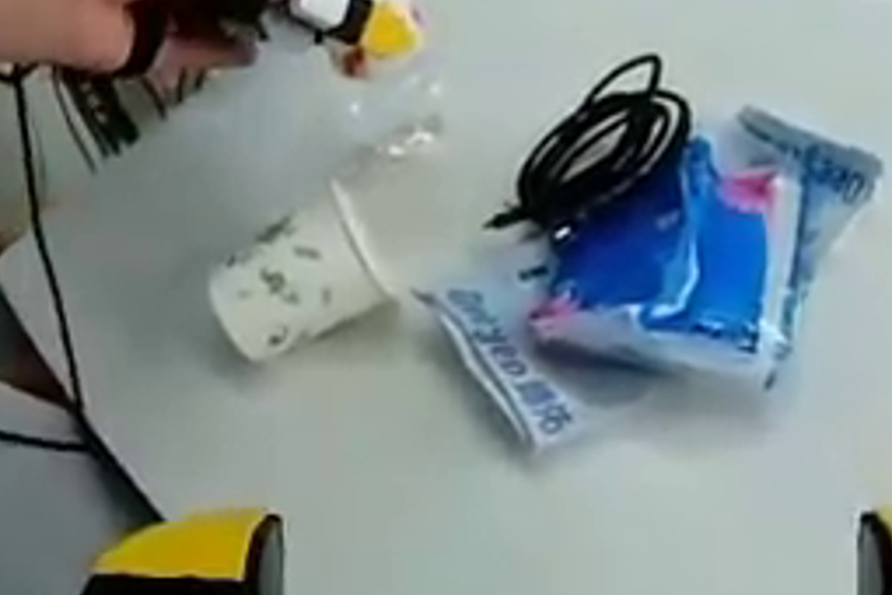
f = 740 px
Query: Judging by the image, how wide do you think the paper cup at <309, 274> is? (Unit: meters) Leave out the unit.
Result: 0.053
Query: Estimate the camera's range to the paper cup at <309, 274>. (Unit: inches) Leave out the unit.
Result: 12.8
